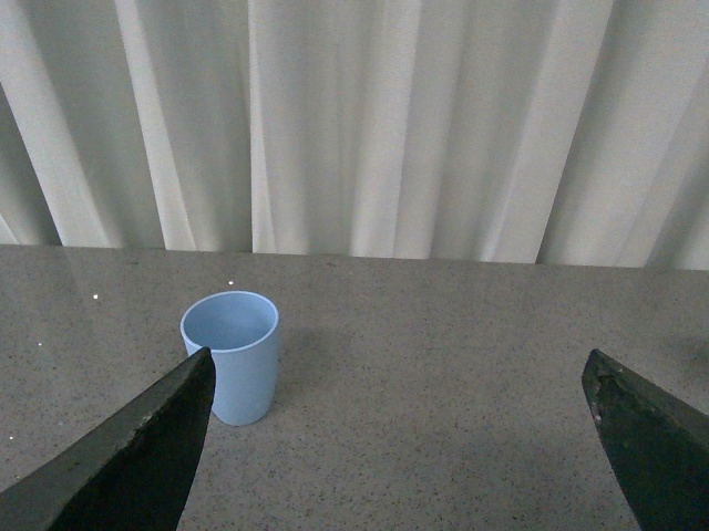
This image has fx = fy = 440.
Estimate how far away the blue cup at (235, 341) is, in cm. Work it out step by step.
True size ~ 12.0 cm
Edge pixels: (220, 293), (260, 419)
Size in pixels = sqrt((260 - 220)**2 + (419 - 293)**2) = 132 px
Distance = focal length * true size / size in pixels = 440 * 12.0 / 132 = 40.0 cm
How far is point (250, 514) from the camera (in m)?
0.33
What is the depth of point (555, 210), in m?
0.66
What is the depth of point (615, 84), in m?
0.53
